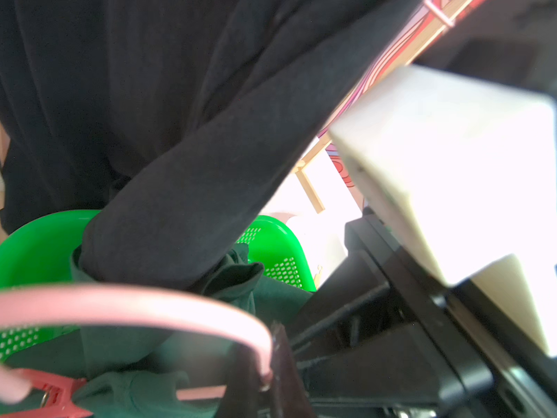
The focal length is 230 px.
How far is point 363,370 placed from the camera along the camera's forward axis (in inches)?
3.58

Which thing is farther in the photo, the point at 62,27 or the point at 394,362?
the point at 62,27

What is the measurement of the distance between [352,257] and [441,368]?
4.9 cm

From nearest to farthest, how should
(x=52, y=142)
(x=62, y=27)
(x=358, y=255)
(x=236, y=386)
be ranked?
1. (x=236, y=386)
2. (x=358, y=255)
3. (x=62, y=27)
4. (x=52, y=142)

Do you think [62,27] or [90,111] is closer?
[62,27]

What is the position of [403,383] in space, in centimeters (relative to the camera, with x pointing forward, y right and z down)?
(8.3, 4.2, 5.5)

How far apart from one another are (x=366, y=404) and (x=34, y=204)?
0.369 metres

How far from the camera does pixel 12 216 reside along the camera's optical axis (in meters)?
0.246

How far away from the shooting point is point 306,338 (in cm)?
10.9

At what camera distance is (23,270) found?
0.672 ft

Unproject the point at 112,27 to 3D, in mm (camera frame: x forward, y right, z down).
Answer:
(132, -100, -102)

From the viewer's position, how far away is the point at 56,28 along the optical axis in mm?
144

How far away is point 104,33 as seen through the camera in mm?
140

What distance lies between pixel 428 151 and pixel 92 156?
0.314 m

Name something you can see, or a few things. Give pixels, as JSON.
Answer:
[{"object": "pink hanger", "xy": [99, 300]}]

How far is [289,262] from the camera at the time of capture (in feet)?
1.386

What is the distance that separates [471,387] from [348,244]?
0.232 ft

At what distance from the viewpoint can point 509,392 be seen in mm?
77
